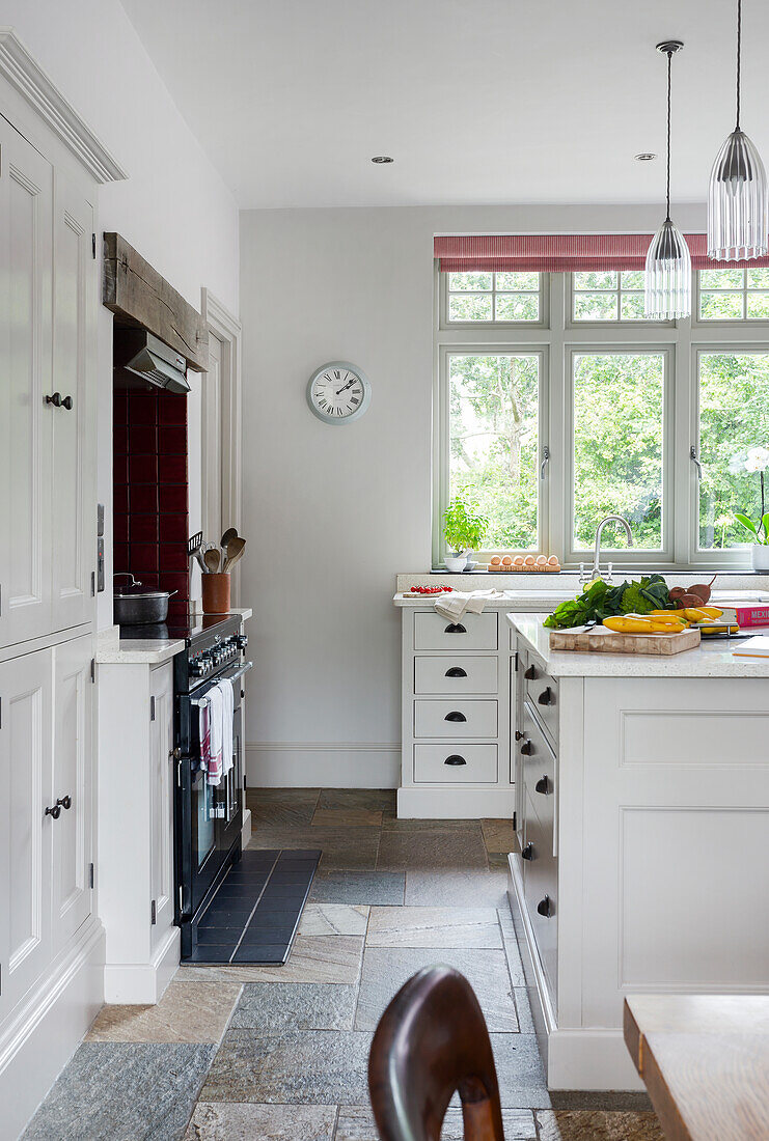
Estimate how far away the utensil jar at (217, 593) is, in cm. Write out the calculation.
Opposite edges: (215, 572), (215, 615)
Physical size ≈ 16.1 cm
Size in the image = 615 - 572 = 43 px
Focal length ≈ 950 px
Depth = focal length · physical size / size in the image = 950 · 16.1 / 43 = 355.7 cm
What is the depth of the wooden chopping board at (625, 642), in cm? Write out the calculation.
Opposite edges: (548, 637), (701, 641)
Physical size ≈ 36.7 cm
Size in the image = √((701 - 548)² + (641 - 637)²) = 153 px
Depth = focal length · physical size / size in the image = 950 · 36.7 / 153 = 227.9 cm
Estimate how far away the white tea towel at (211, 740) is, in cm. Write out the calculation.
Opposite edges: (212, 686), (212, 785)
Physical size ≈ 30.6 cm
Size in the image = 785 - 686 = 99 px
Depth = focal length · physical size / size in the image = 950 · 30.6 / 99 = 293.6 cm
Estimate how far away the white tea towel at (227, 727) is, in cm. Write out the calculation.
Opposite edges: (225, 679), (230, 770)
Physical size ≈ 30.2 cm
Size in the image = √((230 - 225)² + (770 - 679)²) = 91 px
Depth = focal length · physical size / size in the image = 950 · 30.2 / 91 = 315.3 cm
